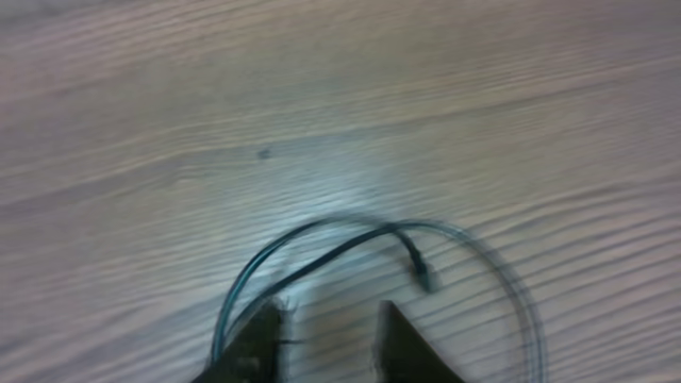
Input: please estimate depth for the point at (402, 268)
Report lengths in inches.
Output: 9.3 in
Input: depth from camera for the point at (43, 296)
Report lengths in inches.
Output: 9.0 in
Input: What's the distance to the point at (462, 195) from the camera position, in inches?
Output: 9.8 in
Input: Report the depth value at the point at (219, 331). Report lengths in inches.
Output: 8.8 in
